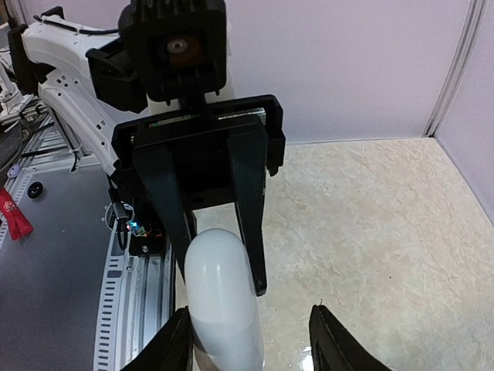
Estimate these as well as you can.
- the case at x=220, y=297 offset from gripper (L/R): 11 mm to the left
